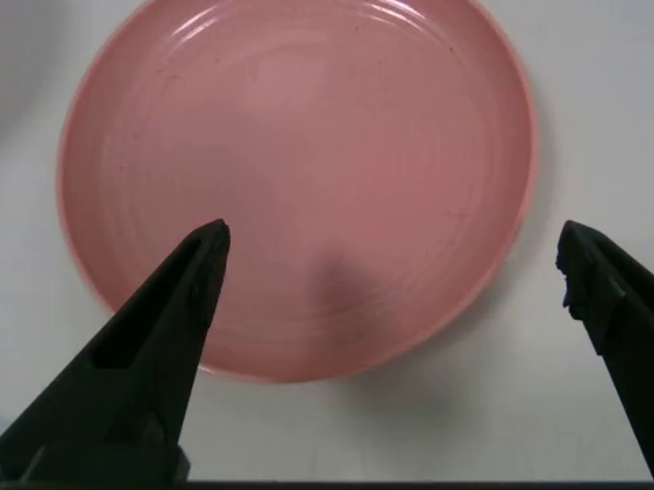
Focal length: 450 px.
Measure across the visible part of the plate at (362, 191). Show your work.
Actual span ≈ 16.4 cm
Opposite edges: (59, 191), (530, 191)
Span in pixels = 530 - 59 = 471 px
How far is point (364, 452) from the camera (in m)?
0.143
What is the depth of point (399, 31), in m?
0.176
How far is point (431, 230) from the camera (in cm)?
16.0
